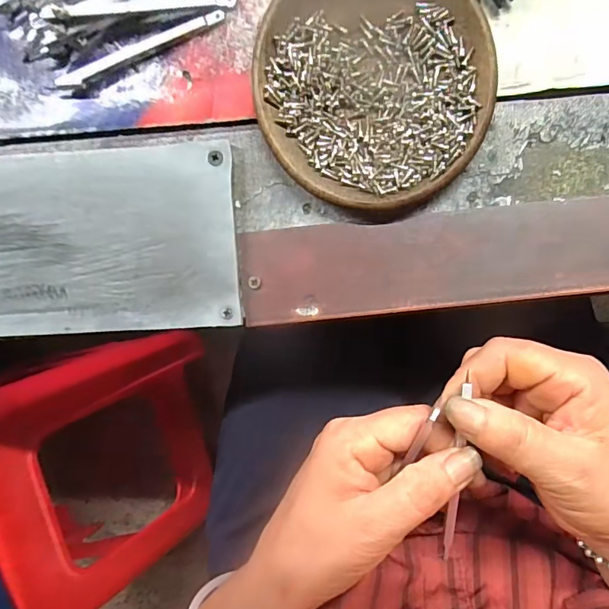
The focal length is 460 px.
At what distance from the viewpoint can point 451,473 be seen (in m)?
0.19

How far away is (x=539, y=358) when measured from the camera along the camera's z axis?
0.626 ft

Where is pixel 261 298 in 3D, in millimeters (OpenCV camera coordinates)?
(-20, -2, 263)

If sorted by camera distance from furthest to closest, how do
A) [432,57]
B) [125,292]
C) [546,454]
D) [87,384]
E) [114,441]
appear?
1. [114,441]
2. [87,384]
3. [125,292]
4. [432,57]
5. [546,454]

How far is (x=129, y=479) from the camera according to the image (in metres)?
0.95

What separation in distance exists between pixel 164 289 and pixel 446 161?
0.16m

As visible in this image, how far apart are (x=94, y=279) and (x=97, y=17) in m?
0.13

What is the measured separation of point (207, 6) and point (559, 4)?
17.7 cm

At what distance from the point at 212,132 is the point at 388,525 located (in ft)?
0.72

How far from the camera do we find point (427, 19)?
232 millimetres

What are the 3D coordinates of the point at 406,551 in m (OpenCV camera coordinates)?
(0.066, 0.157, 0.273)

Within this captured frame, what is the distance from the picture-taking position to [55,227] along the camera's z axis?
279 millimetres

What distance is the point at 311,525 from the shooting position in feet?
0.65

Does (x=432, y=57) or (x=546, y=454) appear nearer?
(x=546, y=454)

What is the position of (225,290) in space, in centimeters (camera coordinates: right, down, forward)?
(-3.8, -0.6, 26.0)

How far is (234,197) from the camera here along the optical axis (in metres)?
0.27

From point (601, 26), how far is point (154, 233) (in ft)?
0.82

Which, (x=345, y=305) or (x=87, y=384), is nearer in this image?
(x=345, y=305)

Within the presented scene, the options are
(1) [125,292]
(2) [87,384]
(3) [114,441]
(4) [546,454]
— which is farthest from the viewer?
(3) [114,441]

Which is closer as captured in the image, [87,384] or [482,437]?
[482,437]

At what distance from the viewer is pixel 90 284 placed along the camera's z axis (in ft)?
0.90

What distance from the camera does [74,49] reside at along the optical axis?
0.908 ft

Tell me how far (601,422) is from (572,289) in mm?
77
